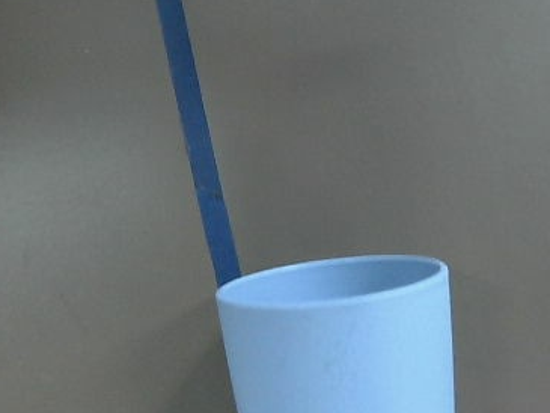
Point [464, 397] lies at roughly 278 mm from the camera.
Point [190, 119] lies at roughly 277 mm from the camera.
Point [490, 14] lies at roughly 281 mm from the camera.
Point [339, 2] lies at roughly 280 mm from the camera.
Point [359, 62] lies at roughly 279 mm from the camera.
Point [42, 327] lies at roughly 274 mm from the camera.
